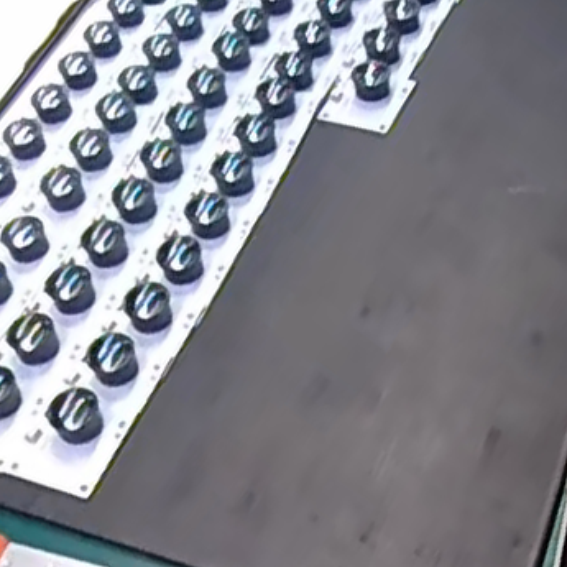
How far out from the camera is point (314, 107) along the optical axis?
60.7 cm

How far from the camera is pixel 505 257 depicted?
507 millimetres

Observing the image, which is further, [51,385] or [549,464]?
[51,385]

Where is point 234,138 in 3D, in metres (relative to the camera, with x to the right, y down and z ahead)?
(-0.027, -0.081, 0.588)

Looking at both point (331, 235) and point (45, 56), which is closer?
point (331, 235)

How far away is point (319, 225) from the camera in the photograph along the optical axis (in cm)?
54.8

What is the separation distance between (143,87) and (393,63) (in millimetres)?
150

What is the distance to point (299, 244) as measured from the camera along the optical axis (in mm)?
544

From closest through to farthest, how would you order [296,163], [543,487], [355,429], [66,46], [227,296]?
[543,487], [355,429], [227,296], [296,163], [66,46]

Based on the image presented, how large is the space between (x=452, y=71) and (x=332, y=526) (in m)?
0.31

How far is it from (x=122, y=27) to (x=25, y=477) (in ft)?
1.10

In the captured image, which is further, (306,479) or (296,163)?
(296,163)

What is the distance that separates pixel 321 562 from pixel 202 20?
38.5 cm

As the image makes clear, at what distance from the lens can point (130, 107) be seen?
0.62 metres

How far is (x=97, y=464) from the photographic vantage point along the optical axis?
0.46 m

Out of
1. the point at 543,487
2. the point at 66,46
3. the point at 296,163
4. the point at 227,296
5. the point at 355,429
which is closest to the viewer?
the point at 543,487

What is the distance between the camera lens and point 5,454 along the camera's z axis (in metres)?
0.47

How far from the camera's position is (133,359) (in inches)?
19.33

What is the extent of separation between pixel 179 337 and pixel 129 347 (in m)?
0.03

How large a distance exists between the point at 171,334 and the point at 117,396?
0.04m

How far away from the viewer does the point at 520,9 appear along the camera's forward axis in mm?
648

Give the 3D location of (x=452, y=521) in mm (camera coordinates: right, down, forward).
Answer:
(69, 97, 420)

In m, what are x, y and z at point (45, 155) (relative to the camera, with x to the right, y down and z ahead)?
(-0.136, -0.074, 0.607)
